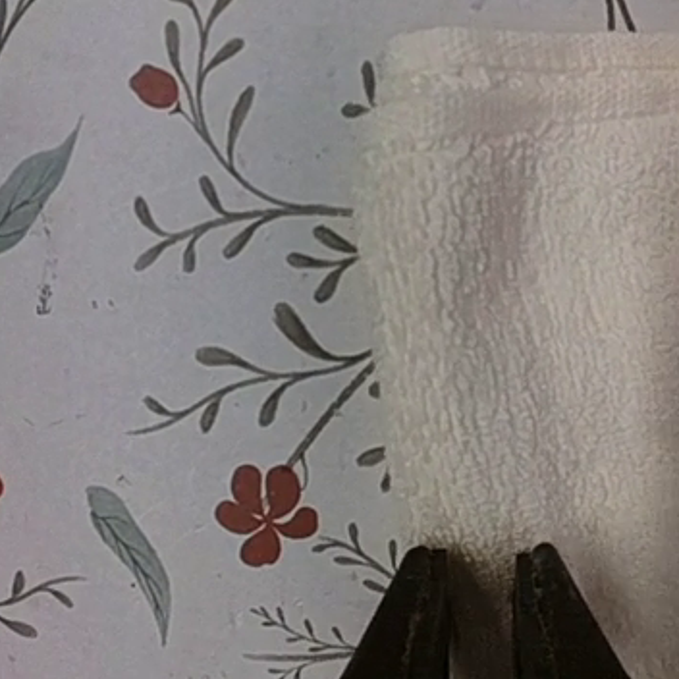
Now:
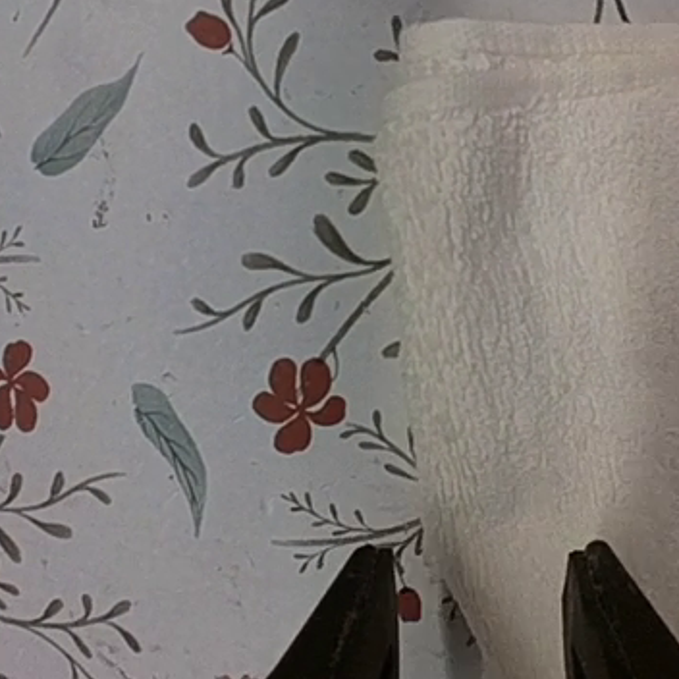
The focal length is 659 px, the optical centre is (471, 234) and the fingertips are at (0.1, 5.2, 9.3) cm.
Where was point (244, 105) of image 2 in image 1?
[193, 174]
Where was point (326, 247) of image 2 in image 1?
[290, 341]
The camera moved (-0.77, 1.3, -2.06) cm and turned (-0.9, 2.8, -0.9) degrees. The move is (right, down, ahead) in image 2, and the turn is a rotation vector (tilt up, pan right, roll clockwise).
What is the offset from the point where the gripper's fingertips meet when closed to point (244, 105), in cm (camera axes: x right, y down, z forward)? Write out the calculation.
In image 1: (193, 174)
Lens distortion: noticeable, but triangulation still works here
Corrected for the turn = (193, 174) rotated by (0.9, -2.8, 0.9) degrees = (155, 157)
Parallax in x = 155 − 244 = -89 px
Pixels from centre = 155 − 471 = -316 px
Depth = (focal length × move right − pixels from centre × move ahead) ÷ parallax = (659 × (-0.77) − (-316) × (-2.06)) ÷ (-89) = (-507.43 − 650.96) ÷ (-89) = -1158.39 ÷ (-89) = 13.0 cm
Right of the camera ≈ -4.7 cm
Down from the camera ≈ -2.7 cm
Offset = (right, down, depth) − fingertips = (-4.7, -2.7, 13.0) − (0.1, 5.2, 9.3) = (-4.8, -7.9, 3.7) cm
Between the fingers? no
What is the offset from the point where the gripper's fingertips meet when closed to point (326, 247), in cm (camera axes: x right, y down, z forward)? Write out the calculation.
In image 1: (290, 341)
Lens distortion: small
Corrected for the turn = (290, 341) rotated by (0.9, -2.8, 0.9) degrees = (254, 329)
Parallax in y = 329 − 247 = 82 px
Pixels from centre = 329 − 234 = 95 px
Depth = (focal length × move down − pixels from centre × move ahead) ÷ parallax = (659 × 1.3 − 95 × (-2.06)) ÷ 82 = (856.7 − (-195.7)) ÷ 82 = 1052.4 ÷ 82 = 12.8 cm
Right of the camera = (x − centre x) × depth ÷ focal length = (326 − 471) × 12.8 ÷ 659 = -2.8 cm
Down from the camera = (y − centre y) × depth ÷ focal length = (247 − 234) × 12.8 ÷ 659 = 0.3 cm
Offset = (right, down, depth) − fingertips = (-2.8, 0.3, 12.8) − (0.1, 5.2, 9.3) = (-2.9, -4.9, 3.5) cm
Between the fingers? no
